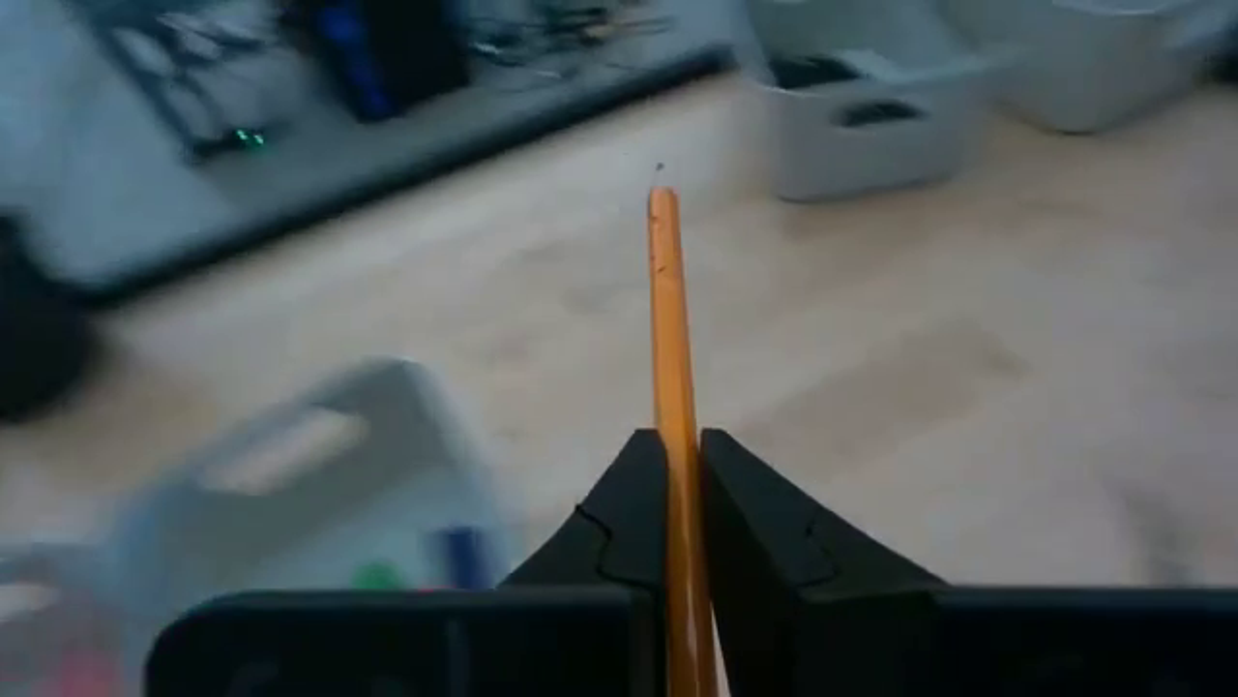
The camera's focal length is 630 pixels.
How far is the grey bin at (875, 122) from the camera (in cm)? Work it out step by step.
Physical size ~ 12.7 cm
Edge pixels: (763, 100), (983, 100)
Apparent size = 983 - 763 = 220 px
Distance from the camera = focal length * physical size / apparent size = 630 * 12.7 / 220 = 36.4 cm
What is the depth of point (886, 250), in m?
0.370
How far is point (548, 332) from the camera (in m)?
0.364
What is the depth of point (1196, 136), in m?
0.395
